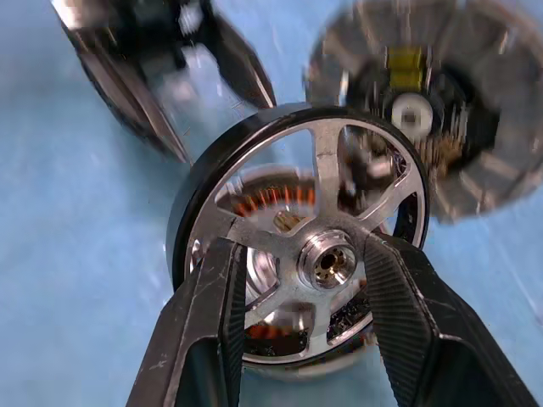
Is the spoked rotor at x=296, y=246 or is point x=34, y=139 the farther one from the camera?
point x=34, y=139
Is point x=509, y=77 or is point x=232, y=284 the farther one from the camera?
point x=509, y=77
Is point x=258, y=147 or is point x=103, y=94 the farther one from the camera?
point x=103, y=94
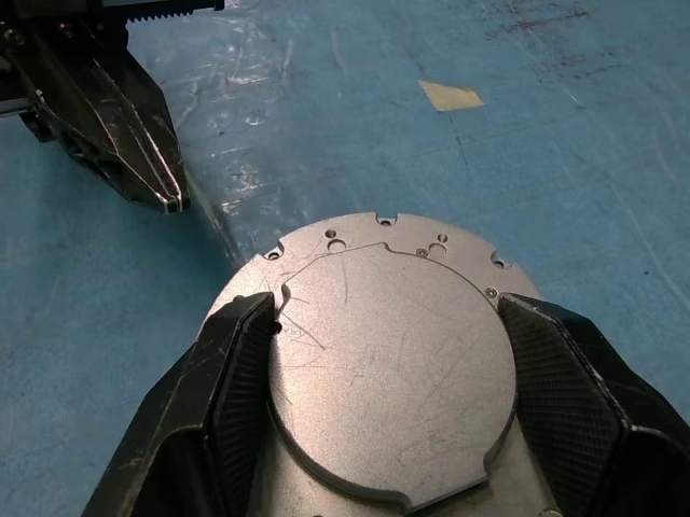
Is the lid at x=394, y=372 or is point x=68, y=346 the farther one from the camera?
point x=68, y=346
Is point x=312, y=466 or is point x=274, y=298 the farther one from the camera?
point x=274, y=298
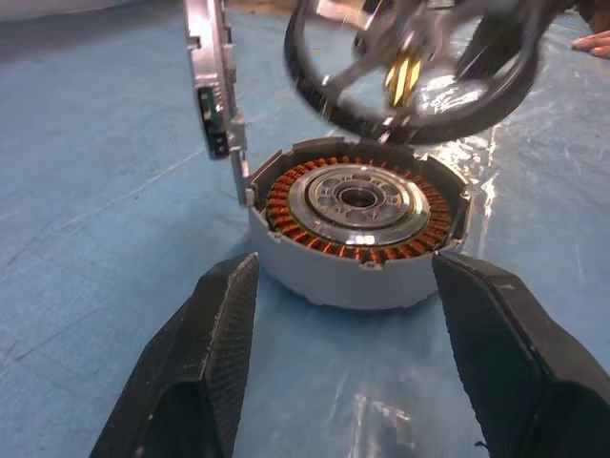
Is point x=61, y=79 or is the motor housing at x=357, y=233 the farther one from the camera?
point x=61, y=79
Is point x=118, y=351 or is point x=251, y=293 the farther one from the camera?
point x=118, y=351
